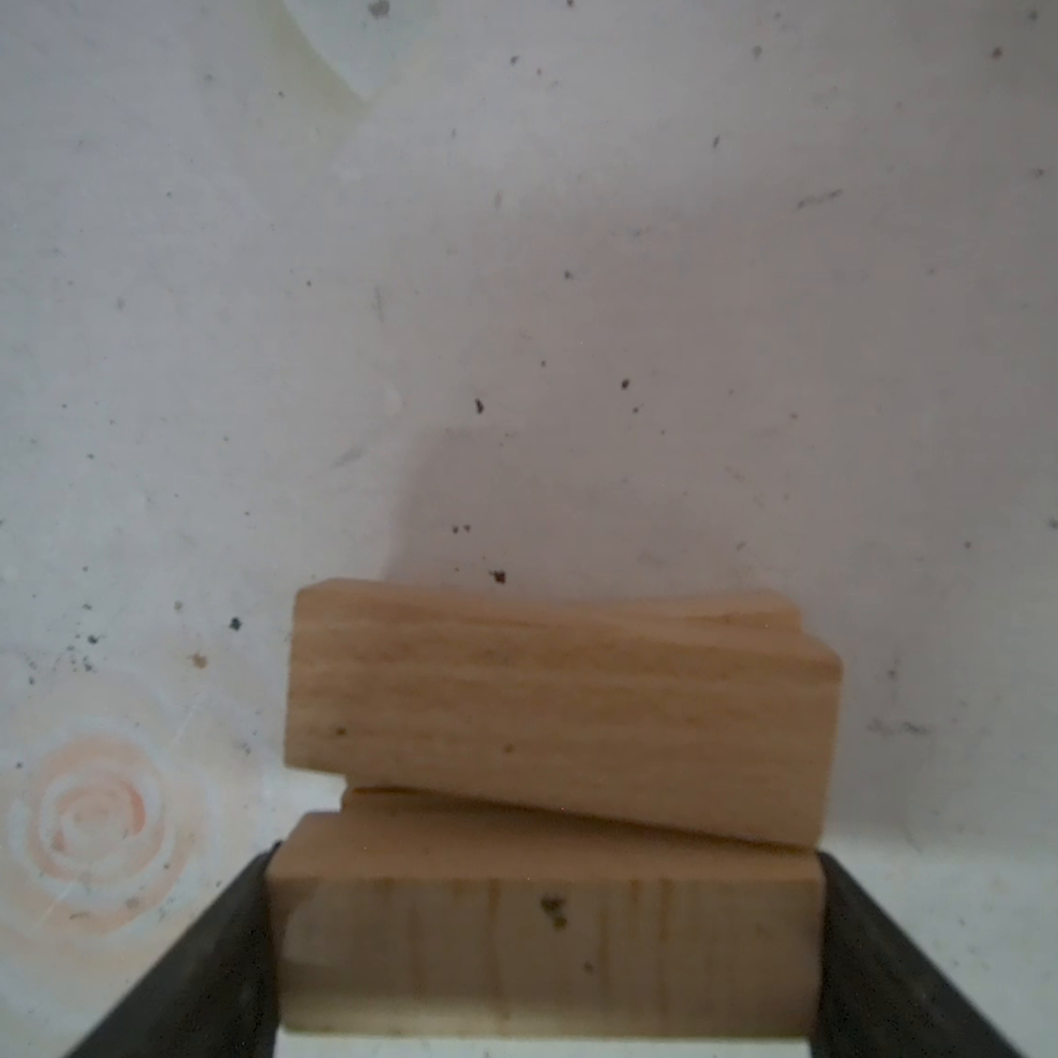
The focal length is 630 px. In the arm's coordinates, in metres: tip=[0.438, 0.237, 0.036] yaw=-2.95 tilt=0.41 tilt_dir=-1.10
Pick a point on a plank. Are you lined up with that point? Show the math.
Plank: at (545, 955)
Spot straight below the gripper: (539, 888)
Error right in the picture ≈ 0.002 m
Error up in the picture ≈ 0.000 m
Picture right, in the arm's axes = (cos(yaw), sin(yaw)) = (cos(-2.95), sin(-2.95)) = (-0.982, -0.190)
Picture up, in the arm's axes = (-sin(yaw), cos(yaw)) = (0.190, -0.982)
Move = error right × picture right + error up × picture up = 0.002 × (-0.982, -0.190) + 0.000 × (0.190, -0.982) = (-0.002, 0.000) m
Goal = tip + move = (0.438, 0.237) + (-0.002, 0.000) = (0.436, 0.237) m
Distance to move = √((-0.002)² + 0.000²) = 0.002 m
Lined up (within 0.02 m)? 0.002 < 0.02, so yes
